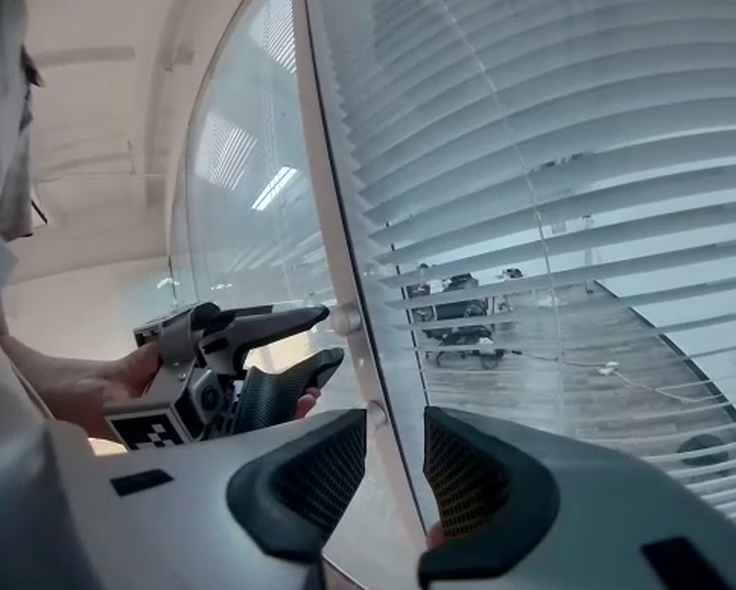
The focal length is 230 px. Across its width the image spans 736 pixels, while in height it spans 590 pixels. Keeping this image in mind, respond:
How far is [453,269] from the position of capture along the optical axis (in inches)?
6.93

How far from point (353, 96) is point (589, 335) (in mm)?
314

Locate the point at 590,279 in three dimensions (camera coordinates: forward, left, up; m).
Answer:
(0.108, -0.142, 0.011)

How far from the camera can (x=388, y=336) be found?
8.76 inches

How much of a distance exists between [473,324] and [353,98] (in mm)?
266

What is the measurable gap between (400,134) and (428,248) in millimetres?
110

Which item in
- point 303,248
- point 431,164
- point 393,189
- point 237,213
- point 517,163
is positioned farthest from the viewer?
point 237,213

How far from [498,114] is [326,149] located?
176 mm

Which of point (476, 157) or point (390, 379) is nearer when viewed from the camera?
point (476, 157)

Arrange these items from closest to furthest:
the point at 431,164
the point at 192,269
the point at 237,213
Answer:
1. the point at 431,164
2. the point at 237,213
3. the point at 192,269

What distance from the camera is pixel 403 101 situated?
0.174m

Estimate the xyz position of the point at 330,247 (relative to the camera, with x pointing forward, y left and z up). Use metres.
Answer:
(0.235, 0.039, 0.049)

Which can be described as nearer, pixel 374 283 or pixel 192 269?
pixel 374 283

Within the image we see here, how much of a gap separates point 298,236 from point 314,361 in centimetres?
18.4

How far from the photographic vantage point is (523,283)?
0.140m

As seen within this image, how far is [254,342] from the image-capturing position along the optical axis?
0.175m

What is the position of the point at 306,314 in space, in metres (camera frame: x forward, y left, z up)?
(0.190, 0.051, -0.016)

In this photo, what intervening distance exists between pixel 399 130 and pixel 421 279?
0.140 m

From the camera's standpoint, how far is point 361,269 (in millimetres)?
230

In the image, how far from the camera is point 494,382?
164 mm

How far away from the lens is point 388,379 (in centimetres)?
22.3

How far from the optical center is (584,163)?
9.7 cm

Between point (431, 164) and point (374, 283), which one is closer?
point (431, 164)
